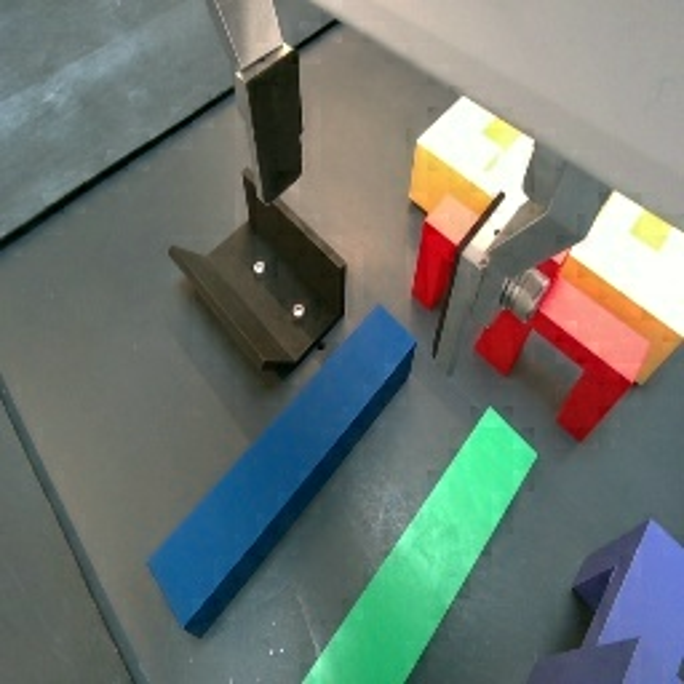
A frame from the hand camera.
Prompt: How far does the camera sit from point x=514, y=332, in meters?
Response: 0.303

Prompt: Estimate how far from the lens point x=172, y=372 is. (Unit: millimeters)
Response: 331

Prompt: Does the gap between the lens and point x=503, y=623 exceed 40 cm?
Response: no

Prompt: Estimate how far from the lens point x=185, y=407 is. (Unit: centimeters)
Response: 31.8

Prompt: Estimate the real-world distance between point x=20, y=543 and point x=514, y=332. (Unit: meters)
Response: 0.342

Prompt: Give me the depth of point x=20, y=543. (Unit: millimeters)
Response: 254

